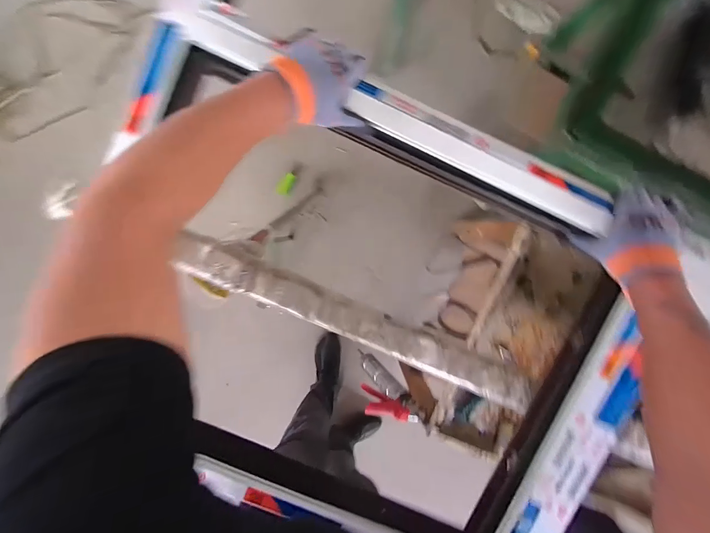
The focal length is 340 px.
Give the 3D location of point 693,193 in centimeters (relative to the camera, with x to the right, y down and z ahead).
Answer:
(65.9, -14.3, 65.5)

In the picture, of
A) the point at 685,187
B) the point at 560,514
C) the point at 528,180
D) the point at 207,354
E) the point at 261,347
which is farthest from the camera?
the point at 261,347

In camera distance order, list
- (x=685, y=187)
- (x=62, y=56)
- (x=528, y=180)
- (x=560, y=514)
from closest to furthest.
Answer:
(x=528, y=180) → (x=560, y=514) → (x=685, y=187) → (x=62, y=56)

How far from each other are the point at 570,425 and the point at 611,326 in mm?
163

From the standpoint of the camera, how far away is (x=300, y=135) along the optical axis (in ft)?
3.907

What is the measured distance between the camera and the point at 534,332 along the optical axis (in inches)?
31.55

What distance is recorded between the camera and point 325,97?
0.431 m

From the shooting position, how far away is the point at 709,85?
2.129ft

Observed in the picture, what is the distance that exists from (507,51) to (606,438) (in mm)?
1311

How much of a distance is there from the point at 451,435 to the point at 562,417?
34.5 cm

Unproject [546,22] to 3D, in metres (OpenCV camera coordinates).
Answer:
(0.724, -0.922, 1.275)

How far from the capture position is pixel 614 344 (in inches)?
19.68

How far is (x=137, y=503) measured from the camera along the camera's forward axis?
0.255 metres

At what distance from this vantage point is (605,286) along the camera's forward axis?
0.534 meters

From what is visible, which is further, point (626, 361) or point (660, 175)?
point (660, 175)

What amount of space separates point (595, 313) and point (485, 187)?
272 millimetres

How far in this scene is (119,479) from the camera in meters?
0.240

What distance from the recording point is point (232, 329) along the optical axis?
3.631ft

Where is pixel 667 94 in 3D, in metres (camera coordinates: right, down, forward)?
(0.631, -0.348, 0.680)

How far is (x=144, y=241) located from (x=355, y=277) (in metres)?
1.019

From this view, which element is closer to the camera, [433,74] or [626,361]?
[626,361]

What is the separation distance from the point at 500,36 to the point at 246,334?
1403 millimetres

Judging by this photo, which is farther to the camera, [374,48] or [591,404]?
[374,48]
